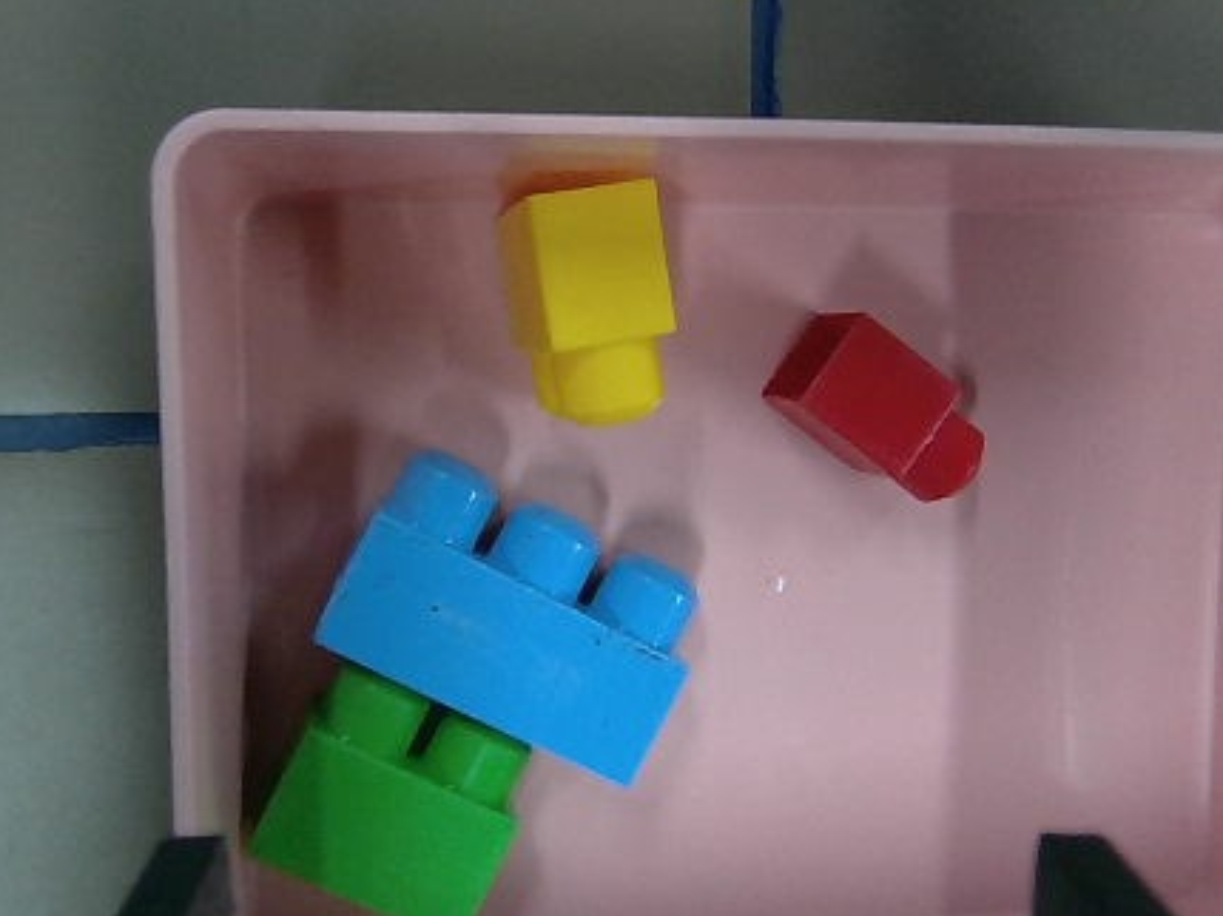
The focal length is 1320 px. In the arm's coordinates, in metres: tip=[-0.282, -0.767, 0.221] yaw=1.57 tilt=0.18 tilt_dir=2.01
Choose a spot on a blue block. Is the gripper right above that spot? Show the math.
Blue block: at (496, 632)
Going straight down, the gripper lands at: (477, 580)
Error right in the image ≈ 0.005 m
Error up in the image ≈ -0.015 m
Image right, in the arm's axes = (cos(yaw), sin(yaw)) = (cos(1.57), sin(1.57)) = (0.001, 1.000)
Image up, in the arm's axes = (-sin(yaw), cos(yaw)) = (-1.000, 0.001)
Move = error right * image right + error up * image up = 0.005 * (0.001, 1.000) + (-0.015) * (-1.000, 0.001) = (0.015, 0.005) m
New position = tip + move = (-0.282, -0.767) + (0.015, 0.005) = (-0.267, -0.762) m
Distance to move = sqrt(0.015^2 + 0.005^2) = 0.016 m
Lined up (within 0.02 m)? 0.016 < 0.02, so yes
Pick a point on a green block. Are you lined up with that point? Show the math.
Green block: at (391, 815)
Going straight down, the gripper lands at: (477, 580)
Error right in the image ≈ -0.024 m
Error up in the image ≈ -0.062 m
Image right, in the arm's axes = (cos(yaw), sin(yaw)) = (cos(1.57), sin(1.57)) = (0.001, 1.000)
Image up, in the arm's axes = (-sin(yaw), cos(yaw)) = (-1.000, 0.001)
Move = error right * image right + error up * image up = -0.024 * (0.001, 1.000) + (-0.062) * (-1.000, 0.001) = (0.062, -0.024) m
New position = tip + move = (-0.282, -0.767) + (0.062, -0.024) = (-0.220, -0.791) m
Distance to move = sqrt(0.062^2 + (-0.024)^2) = 0.066 m
Lined up (within 0.02 m)? 0.066 >= 0.02, so no
